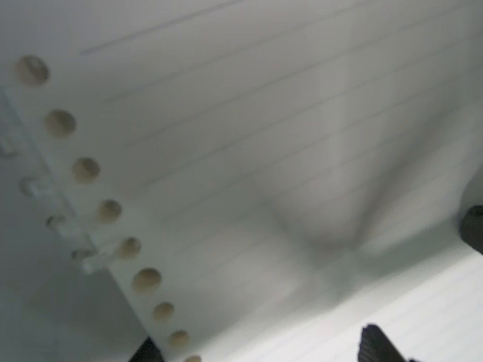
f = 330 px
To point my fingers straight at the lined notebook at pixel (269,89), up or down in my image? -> up
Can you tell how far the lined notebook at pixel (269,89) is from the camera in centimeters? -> 8.8 cm
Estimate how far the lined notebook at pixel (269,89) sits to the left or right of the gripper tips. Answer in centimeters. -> 0.1 cm to the right
